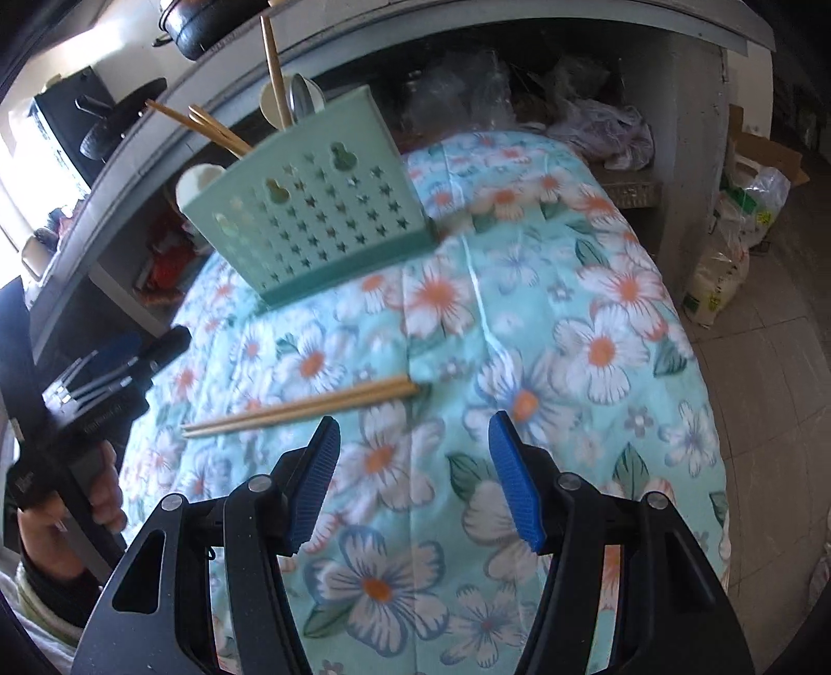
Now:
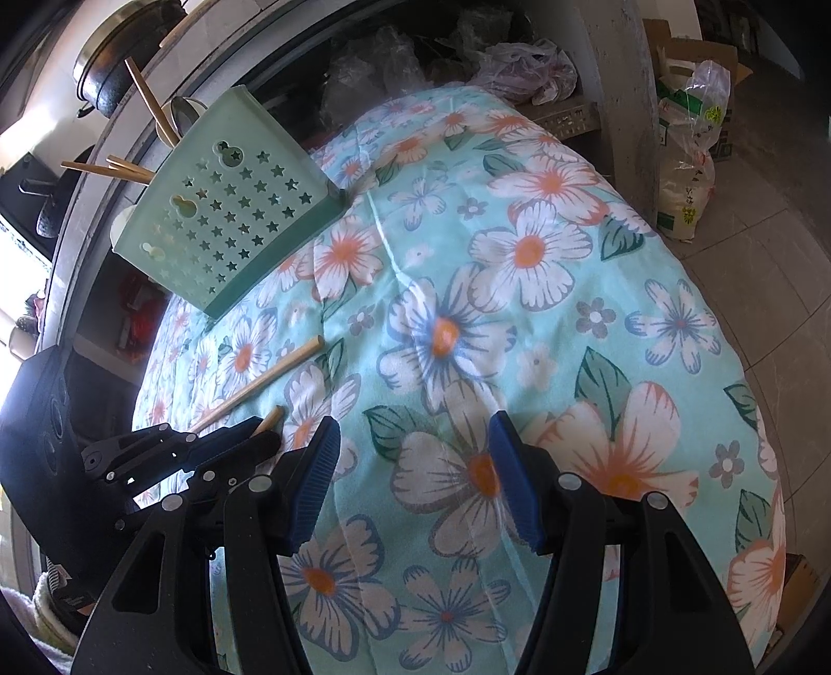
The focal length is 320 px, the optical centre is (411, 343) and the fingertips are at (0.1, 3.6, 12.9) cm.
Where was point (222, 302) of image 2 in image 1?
[284, 293]
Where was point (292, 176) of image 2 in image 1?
[397, 199]
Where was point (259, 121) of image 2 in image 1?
[381, 134]
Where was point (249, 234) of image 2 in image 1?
[334, 239]
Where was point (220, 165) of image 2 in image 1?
[329, 165]
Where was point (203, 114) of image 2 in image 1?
[324, 105]
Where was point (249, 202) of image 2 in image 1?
[346, 209]
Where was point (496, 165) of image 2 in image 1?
[585, 253]
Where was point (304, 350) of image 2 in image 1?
[394, 386]
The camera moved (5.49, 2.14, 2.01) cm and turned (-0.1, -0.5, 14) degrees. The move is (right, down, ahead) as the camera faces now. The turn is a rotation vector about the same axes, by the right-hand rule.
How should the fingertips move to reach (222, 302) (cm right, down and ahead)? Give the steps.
Same point in image 1: (284, 293)
Lens distortion: too large to triangulate
Depth by eye: about 27.2 cm
Right of the camera: about -18.5 cm
Down from the camera: about -3.9 cm
Offset = (right, down, depth) - fingertips = (-18.5, -3.9, 27.2) - (0.1, 3.6, 12.9) = (-18.6, -7.5, 14.3) cm
Would closing now pinch that exact spot? no
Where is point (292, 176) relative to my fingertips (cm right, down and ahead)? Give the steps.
Same point in image 1: (397, 199)
Lens distortion: too large to triangulate
Depth by eye: about 20.4 cm
Right of the camera: about -8.9 cm
Down from the camera: about -12.4 cm
Offset = (right, down, depth) - fingertips = (-8.9, -12.4, 20.4) - (0.1, 3.6, 12.9) = (-9.0, -16.0, 7.5) cm
Would closing now pinch that exact spot? no
